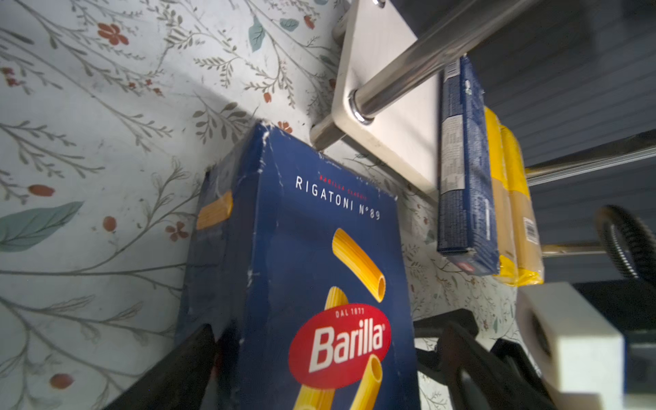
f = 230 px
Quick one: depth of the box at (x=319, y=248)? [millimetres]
109
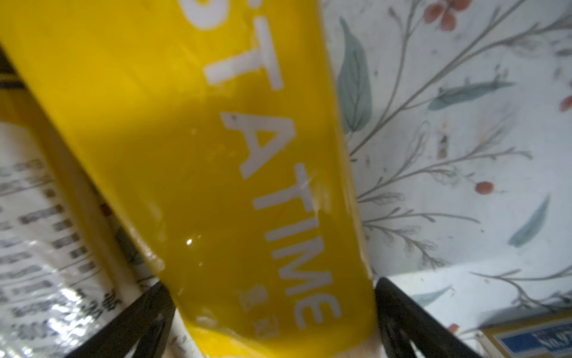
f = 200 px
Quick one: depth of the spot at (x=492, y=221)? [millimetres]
91
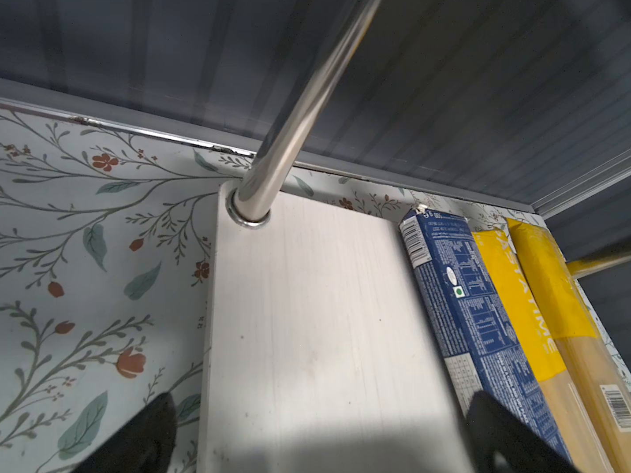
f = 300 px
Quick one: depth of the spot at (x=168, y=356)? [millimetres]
199
